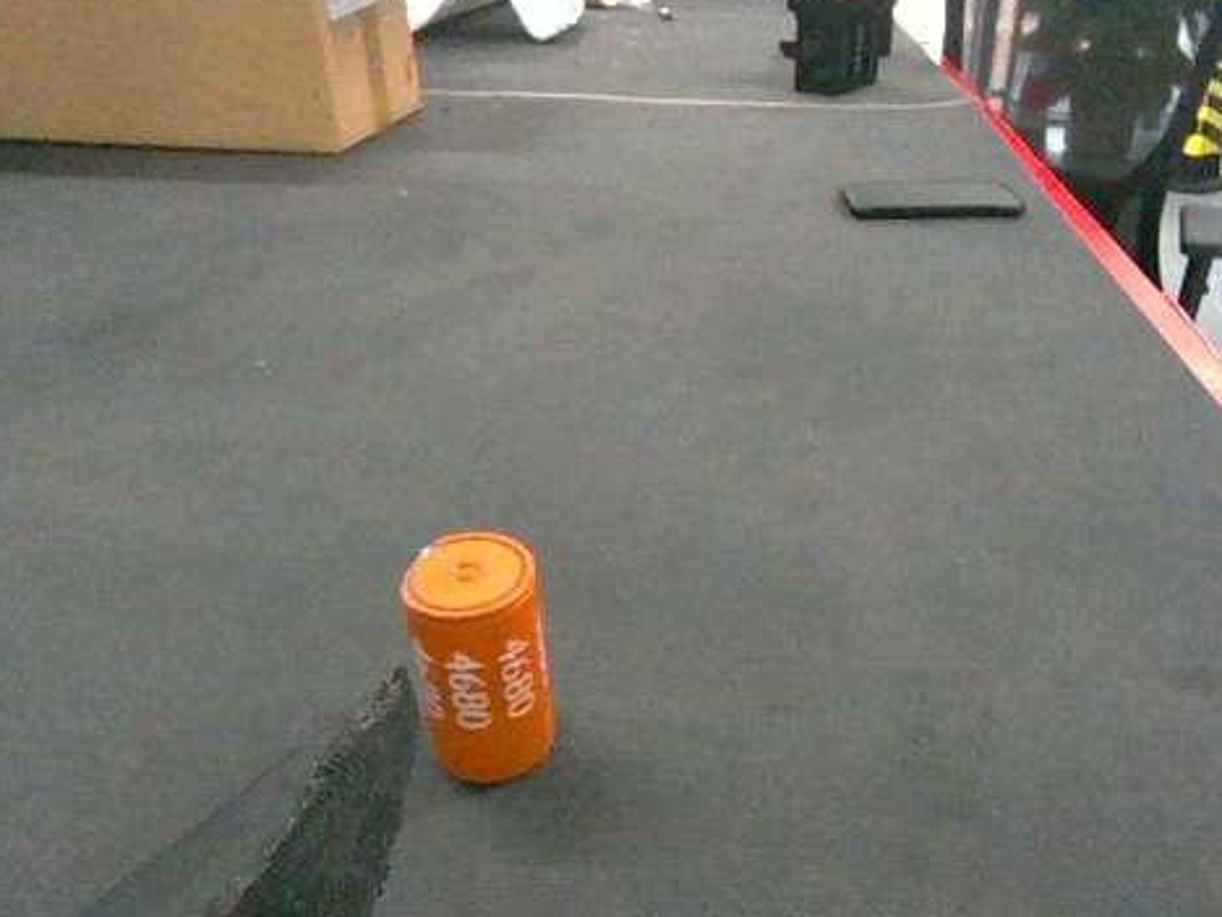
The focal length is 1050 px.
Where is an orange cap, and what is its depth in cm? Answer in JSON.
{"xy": [476, 657], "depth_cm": 34.2}
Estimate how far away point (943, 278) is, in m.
0.856
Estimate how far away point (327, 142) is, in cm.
113.3
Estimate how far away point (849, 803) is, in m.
0.373
